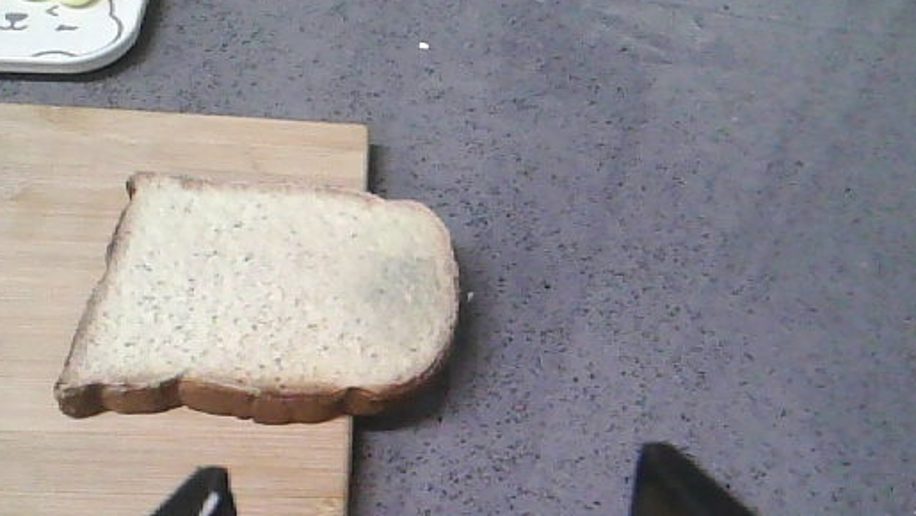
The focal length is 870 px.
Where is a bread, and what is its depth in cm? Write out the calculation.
Location: (271, 303)
Edges: (94, 293), (456, 317)
Size in the image = √((456 - 94)² + (317 - 293)²) = 363 px
Physical size ≈ 13.6 cm
Depth = focal length × physical size / size in the image = 870 × 13.6 / 363 = 32.6 cm
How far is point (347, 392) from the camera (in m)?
0.311
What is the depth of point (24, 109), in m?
0.414
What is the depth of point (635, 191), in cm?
43.4
